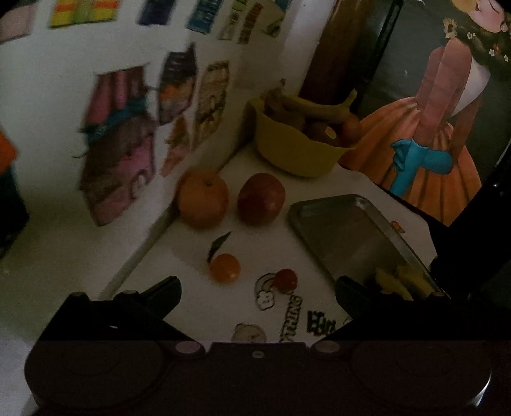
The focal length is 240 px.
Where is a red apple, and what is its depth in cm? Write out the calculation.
Location: (261, 198)
Edge pixels: (246, 224), (274, 176)
Apparent span = sqrt((274 - 246)**2 + (224 - 176)**2) = 56 px
True span ~ 7.0 cm
Distance from the camera = focal length * true span / apparent span = 240 * 7.0 / 56 = 30.0 cm
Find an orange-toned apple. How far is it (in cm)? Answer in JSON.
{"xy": [203, 198], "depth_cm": 26.0}
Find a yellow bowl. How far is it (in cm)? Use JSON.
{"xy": [294, 150], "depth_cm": 38.0}
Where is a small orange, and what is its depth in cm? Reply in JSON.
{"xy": [224, 267], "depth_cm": 23.4}
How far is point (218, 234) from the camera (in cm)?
29.1
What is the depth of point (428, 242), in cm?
44.7
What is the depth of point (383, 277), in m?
0.287
